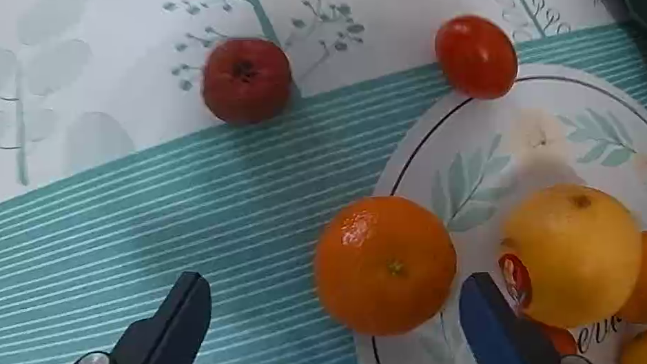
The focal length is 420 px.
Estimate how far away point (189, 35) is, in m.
0.173
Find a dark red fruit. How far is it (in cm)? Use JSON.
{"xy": [246, 81], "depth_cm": 14.1}
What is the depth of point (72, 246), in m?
0.148
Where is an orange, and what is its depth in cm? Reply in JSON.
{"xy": [386, 266], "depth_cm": 12.0}
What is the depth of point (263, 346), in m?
0.145
